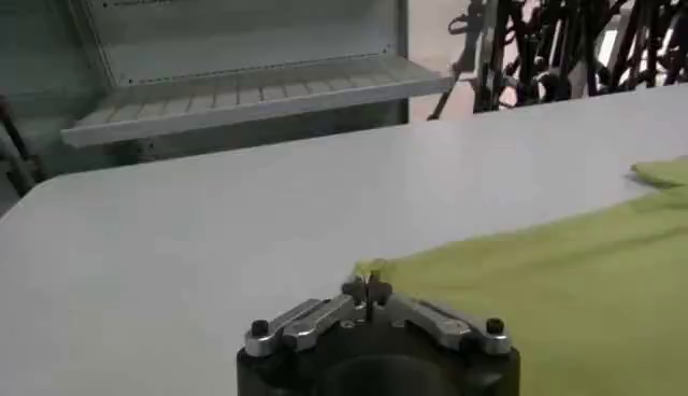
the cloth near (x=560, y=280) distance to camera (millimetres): 223
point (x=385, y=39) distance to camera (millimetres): 1171
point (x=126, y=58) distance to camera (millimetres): 1000
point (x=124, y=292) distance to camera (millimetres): 238
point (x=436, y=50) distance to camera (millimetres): 1244
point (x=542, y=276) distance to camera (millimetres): 227
